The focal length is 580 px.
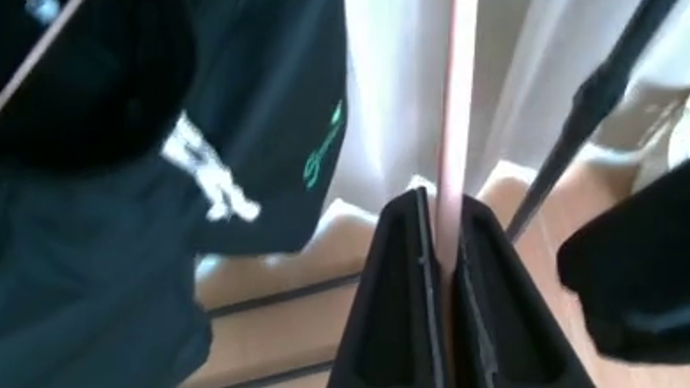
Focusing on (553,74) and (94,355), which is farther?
(553,74)

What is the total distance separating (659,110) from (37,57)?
3.679ft

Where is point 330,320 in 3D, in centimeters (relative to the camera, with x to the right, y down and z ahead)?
(-2.9, 27.3, 124.0)

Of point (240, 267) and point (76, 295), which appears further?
point (240, 267)

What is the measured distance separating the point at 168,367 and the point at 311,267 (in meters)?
0.757

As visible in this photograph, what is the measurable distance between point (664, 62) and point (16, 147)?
1.005 metres

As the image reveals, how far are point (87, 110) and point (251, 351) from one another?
1.003 m

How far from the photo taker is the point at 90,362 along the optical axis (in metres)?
0.429

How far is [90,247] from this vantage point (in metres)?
0.329

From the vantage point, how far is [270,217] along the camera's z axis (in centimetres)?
57.4

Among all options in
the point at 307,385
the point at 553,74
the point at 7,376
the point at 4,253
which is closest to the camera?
the point at 4,253

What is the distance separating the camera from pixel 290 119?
0.512 m

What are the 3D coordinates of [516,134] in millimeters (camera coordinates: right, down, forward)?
(358, -123, 1193)

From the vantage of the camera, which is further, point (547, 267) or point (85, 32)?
point (547, 267)

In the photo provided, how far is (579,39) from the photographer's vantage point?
0.874 metres

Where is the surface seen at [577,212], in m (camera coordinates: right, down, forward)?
(0.533, 0.042, 1.283)

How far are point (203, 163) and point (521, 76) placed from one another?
0.641 meters

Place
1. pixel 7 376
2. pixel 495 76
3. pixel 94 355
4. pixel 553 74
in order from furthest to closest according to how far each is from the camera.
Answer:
pixel 553 74 → pixel 495 76 → pixel 94 355 → pixel 7 376

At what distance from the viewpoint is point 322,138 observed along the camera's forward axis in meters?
0.625

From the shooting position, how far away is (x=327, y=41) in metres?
0.517

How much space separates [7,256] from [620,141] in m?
1.244

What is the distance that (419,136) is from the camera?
1094 millimetres

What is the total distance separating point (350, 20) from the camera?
2.043 feet
